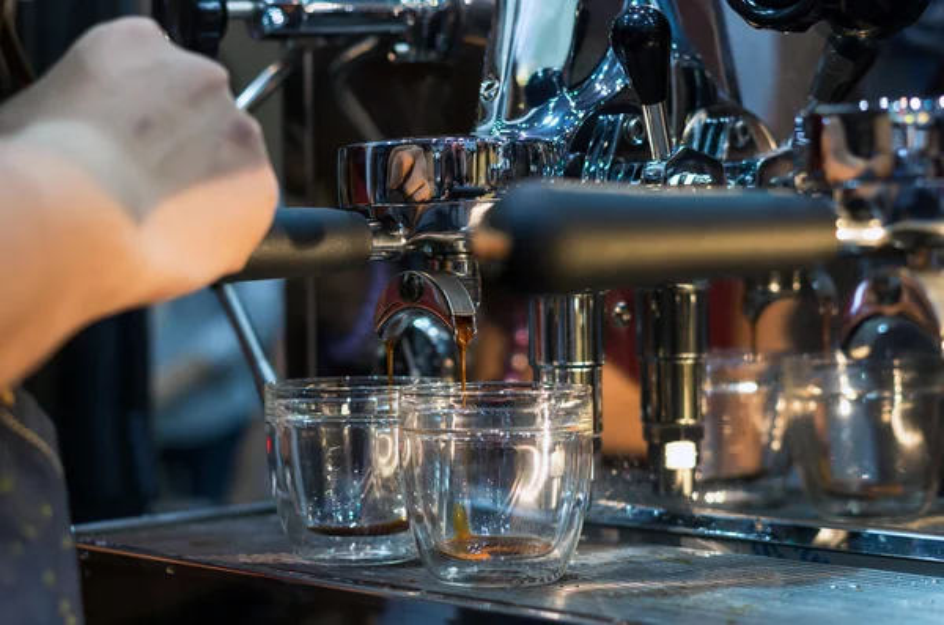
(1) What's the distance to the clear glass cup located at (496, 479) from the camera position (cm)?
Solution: approx. 81.3 cm
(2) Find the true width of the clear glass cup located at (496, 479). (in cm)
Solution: approx. 6.6 cm
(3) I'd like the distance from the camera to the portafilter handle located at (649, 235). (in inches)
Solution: approx. 24.7 in
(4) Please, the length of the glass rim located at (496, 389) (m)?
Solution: approx. 0.070 m
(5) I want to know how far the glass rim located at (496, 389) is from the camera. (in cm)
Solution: approx. 84.9 cm
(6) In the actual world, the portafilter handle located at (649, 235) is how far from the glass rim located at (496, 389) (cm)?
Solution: approx. 23.1 cm
